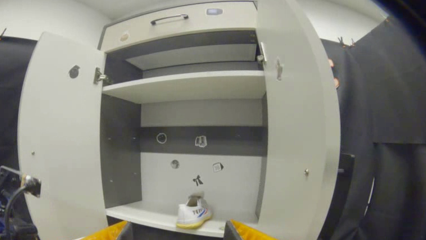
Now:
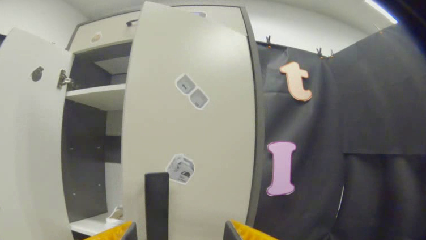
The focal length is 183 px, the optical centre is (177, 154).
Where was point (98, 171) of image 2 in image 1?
[134, 160]
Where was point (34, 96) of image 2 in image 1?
[73, 91]
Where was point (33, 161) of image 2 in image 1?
[73, 149]
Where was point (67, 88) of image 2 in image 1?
[103, 84]
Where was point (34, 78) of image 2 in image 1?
[72, 75]
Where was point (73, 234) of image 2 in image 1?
[108, 219]
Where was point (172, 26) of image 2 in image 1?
[192, 22]
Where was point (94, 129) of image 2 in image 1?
[129, 120]
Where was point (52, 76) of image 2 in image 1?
[88, 73]
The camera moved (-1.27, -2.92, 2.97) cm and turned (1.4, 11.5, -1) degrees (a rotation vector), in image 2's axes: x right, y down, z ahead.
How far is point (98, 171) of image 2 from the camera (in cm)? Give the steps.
Match in image 1: (134, 160)
Lens distortion: too large to triangulate
Depth by eye ≈ 65.4 cm
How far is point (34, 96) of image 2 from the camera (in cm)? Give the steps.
Match in image 1: (73, 91)
Lens distortion: too large to triangulate
Depth by eye ≈ 31.5 cm
